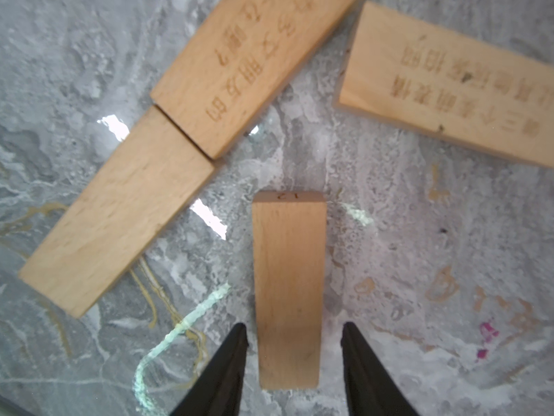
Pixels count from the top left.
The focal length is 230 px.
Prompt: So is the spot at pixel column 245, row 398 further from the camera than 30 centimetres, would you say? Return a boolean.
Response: False

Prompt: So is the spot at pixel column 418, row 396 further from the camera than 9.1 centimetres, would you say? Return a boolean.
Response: True

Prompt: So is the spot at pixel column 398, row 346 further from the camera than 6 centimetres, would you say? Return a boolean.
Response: True

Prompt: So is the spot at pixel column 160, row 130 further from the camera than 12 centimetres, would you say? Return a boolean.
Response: False

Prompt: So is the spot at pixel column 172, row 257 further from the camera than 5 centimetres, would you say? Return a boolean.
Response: True

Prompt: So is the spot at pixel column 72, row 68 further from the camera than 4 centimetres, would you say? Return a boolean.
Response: True

